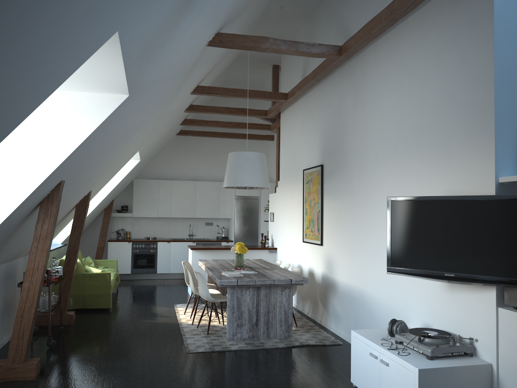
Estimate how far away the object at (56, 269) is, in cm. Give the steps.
Opposite edges: (57, 260), (56, 278)
Actual size ≈ 23.0 cm
Size in the image = sqrt((57 - 56)^2 + (278 - 260)^2) = 18 px
Focal length ≈ 450 px
Depth = focal length * actual size / size in the image = 450 * 23.0 / 18 = 575.0 cm
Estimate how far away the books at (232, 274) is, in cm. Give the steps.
Opposite edges: (221, 274), (243, 274)
Actual size ≈ 27.3 cm
Size in the image = 243 - 221 = 22 px
Depth = focal length * actual size / size in the image = 450 * 27.3 / 22 = 558.4 cm
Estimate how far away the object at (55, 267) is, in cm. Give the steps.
Opposite edges: (55, 257), (53, 281)
Actual size ≈ 29.3 cm
Size in the image = sqrt((55 - 53)^2 + (281 - 257)^2) = 24 px
Depth = focal length * actual size / size in the image = 450 * 29.3 / 24 = 549.4 cm
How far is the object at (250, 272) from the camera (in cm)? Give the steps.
Opposite edges: (240, 272), (257, 273)
Actual size ≈ 22.3 cm
Size in the image = sqrt((257 - 240)^2 + (273 - 272)^2) = 17 px
Depth = focal length * actual size / size in the image = 450 * 22.3 / 17 = 590.3 cm
